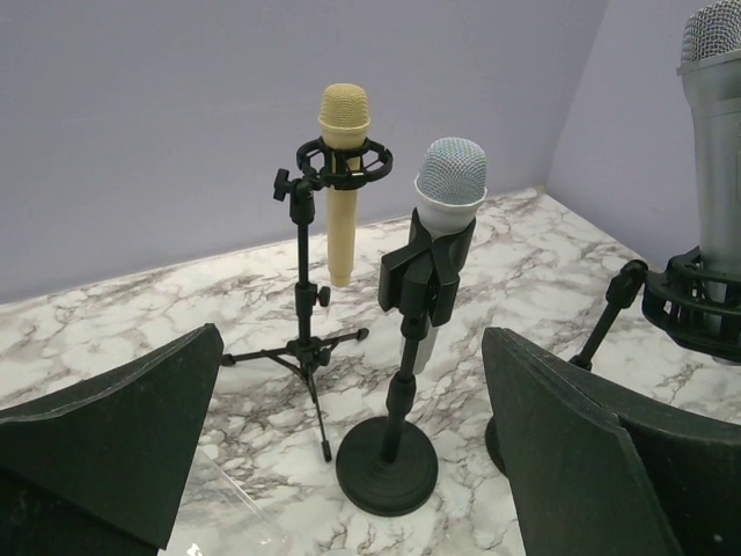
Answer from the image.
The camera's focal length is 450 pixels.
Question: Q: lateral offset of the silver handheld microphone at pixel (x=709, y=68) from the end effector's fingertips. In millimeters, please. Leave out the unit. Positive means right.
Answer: +207

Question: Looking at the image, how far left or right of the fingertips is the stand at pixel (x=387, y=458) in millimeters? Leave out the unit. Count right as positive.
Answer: +21

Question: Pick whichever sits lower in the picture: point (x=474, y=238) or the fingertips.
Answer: the fingertips

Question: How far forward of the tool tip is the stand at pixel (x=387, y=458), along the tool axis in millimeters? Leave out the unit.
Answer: 82

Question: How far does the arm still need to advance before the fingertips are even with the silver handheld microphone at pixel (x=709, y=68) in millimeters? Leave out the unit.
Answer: 189

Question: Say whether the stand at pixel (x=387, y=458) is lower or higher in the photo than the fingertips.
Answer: lower

